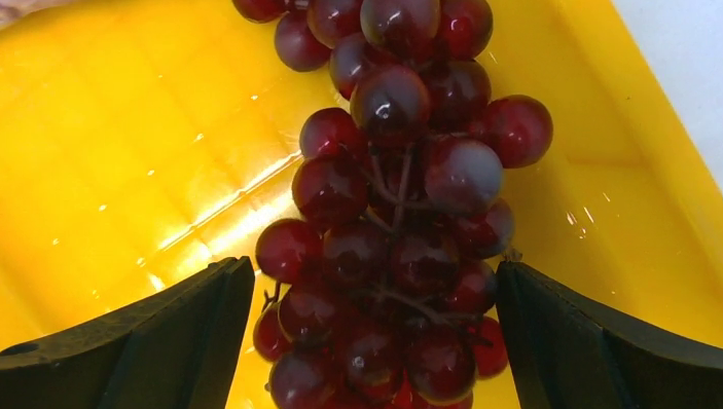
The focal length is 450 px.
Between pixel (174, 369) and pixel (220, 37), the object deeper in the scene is pixel (220, 37).
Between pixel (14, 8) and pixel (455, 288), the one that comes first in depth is pixel (455, 288).
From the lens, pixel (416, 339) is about 0.12 m away.
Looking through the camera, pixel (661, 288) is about 0.16 m away.
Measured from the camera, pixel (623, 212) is 0.15 m away.
